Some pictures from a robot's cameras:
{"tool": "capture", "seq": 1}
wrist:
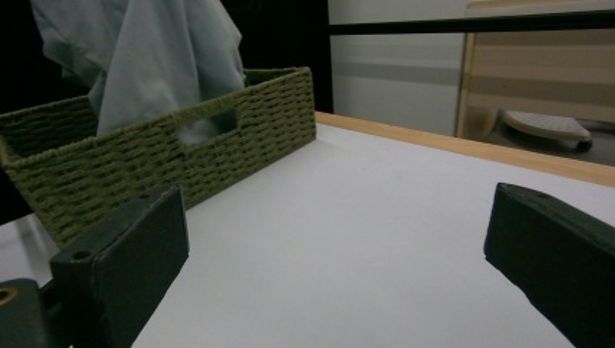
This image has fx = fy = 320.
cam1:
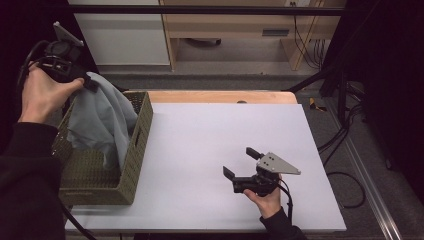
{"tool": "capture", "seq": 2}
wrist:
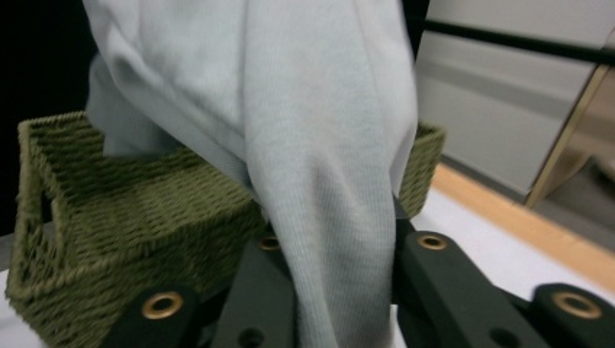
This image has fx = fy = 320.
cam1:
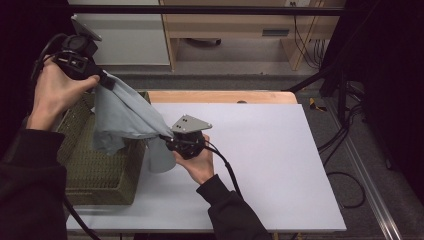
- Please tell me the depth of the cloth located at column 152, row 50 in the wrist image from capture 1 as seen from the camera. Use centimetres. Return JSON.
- {"answer_cm": 33.8}
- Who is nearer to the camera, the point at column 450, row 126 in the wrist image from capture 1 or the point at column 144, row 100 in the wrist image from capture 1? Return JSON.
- {"answer": "point at column 144, row 100 in the wrist image from capture 1"}
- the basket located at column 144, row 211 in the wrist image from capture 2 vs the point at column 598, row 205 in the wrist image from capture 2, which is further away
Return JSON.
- {"answer": "point at column 598, row 205 in the wrist image from capture 2"}
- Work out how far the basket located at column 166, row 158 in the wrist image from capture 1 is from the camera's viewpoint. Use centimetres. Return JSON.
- {"answer_cm": 35.8}
